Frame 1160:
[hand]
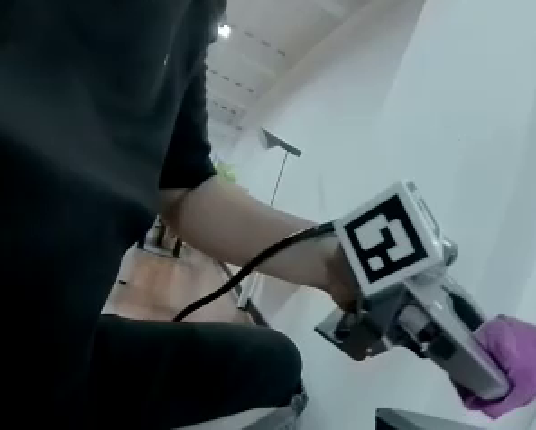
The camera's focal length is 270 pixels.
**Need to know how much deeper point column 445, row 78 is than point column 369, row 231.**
470 millimetres

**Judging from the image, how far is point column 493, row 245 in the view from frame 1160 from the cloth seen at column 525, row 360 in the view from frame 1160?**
329 millimetres

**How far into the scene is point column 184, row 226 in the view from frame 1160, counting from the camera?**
350 millimetres

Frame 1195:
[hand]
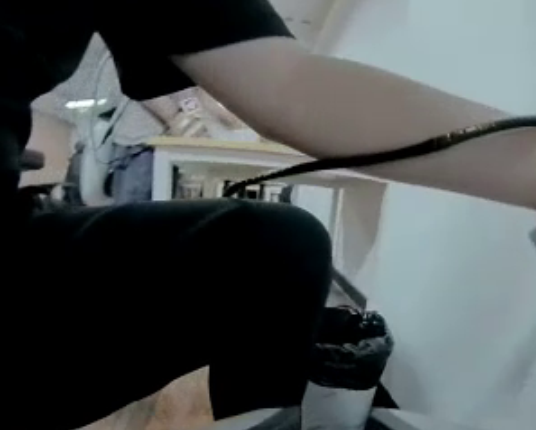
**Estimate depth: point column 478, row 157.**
155 millimetres

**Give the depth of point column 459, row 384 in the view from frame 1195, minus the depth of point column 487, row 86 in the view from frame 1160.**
-167 millimetres

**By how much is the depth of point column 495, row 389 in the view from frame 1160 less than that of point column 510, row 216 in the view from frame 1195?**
176 millimetres

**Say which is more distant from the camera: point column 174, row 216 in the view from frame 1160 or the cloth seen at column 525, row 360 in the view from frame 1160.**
point column 174, row 216 in the view from frame 1160

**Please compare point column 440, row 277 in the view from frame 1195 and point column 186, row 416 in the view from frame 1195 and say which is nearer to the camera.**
point column 440, row 277 in the view from frame 1195

